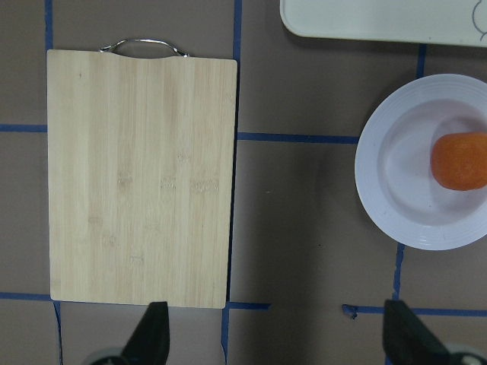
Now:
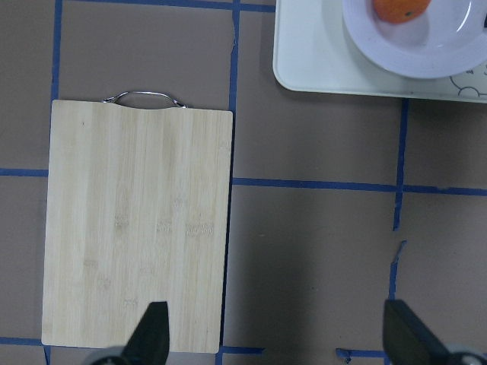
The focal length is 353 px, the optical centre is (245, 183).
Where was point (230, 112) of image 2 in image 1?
[235, 61]
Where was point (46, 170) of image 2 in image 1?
[44, 125]
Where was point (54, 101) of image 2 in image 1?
[49, 51]
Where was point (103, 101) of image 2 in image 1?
[100, 50]
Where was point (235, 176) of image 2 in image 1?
[240, 130]
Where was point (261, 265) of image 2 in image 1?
[267, 222]
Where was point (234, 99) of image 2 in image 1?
[239, 46]
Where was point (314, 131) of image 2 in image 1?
[324, 82]
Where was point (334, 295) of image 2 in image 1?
[342, 252]
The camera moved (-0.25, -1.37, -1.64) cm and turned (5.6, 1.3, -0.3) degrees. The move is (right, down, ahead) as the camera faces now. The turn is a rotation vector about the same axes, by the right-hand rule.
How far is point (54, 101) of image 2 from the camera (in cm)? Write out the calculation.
Same point in image 1: (49, 51)
Lens distortion: small
Corrected for the turn = (49, 51) rotated by (-5.6, -1.3, 0.3) degrees = (45, 87)
Shift in y = 87 - 101 = -14 px
Pixels from centre = 87 - 183 = -96 px
Depth = (focal length · move down - pixels from centre · move ahead) / shift = (353 · (-1.37) - (-96) · (-1.64)) / (-14) = (-483.61 - 157.44) / (-14) = -641.05 / (-14) = 45.8 cm
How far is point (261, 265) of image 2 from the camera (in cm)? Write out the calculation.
Same point in image 1: (267, 222)
Lens distortion: small
Corrected for the turn = (267, 222) rotated by (-5.6, -1.3, 0.3) degrees = (259, 257)
Shift in y = 257 - 265 = -8 px, too small to triangulate
Depth ≈ 49.3 cm
